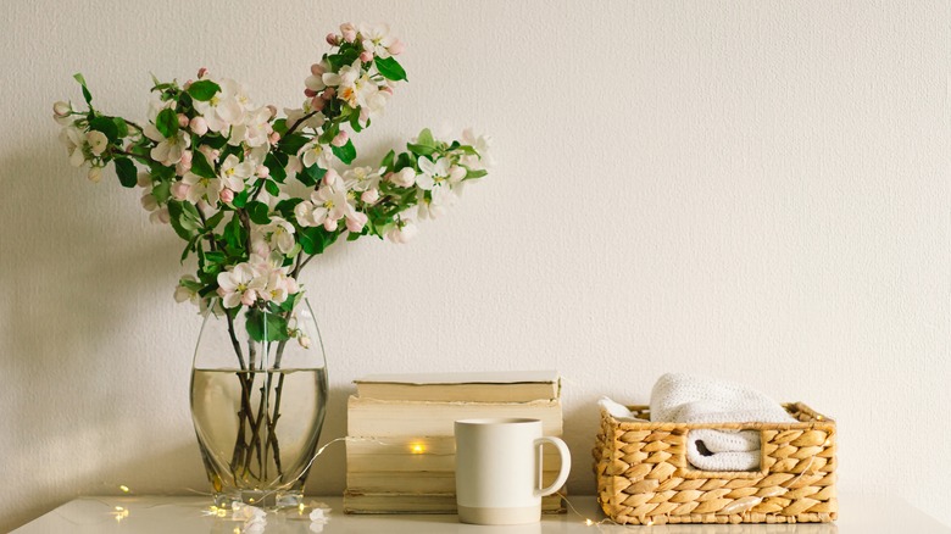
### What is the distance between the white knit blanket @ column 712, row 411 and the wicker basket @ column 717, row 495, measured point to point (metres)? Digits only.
0.08

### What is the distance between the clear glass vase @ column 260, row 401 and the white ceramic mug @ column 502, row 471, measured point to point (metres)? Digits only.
0.25

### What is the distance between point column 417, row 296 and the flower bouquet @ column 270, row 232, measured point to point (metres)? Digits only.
0.19

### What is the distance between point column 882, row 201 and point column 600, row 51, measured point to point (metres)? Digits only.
0.33

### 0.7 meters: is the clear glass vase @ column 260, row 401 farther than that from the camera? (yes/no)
yes

